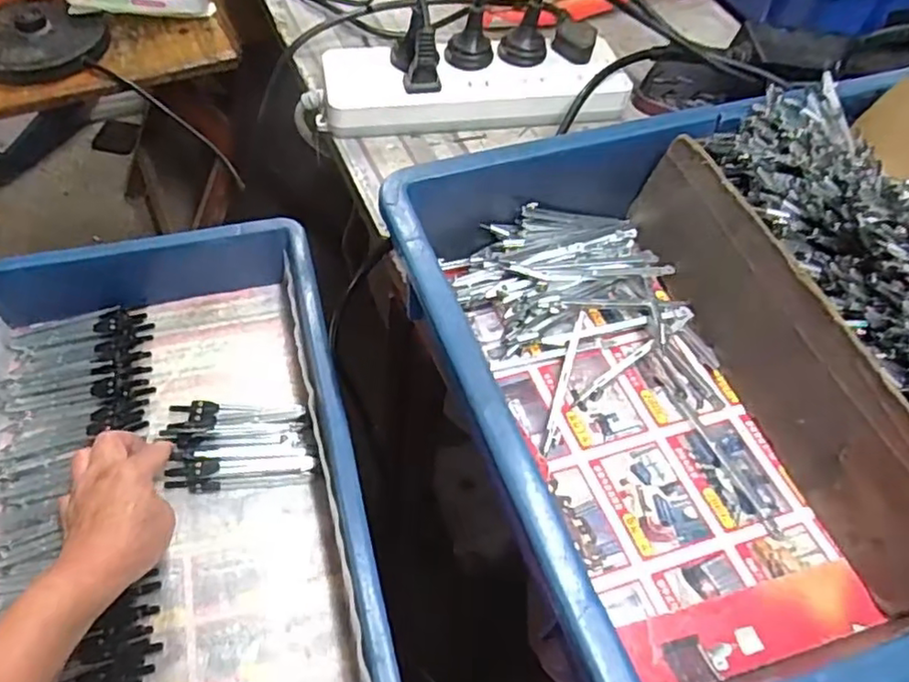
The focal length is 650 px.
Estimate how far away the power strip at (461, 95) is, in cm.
49.3
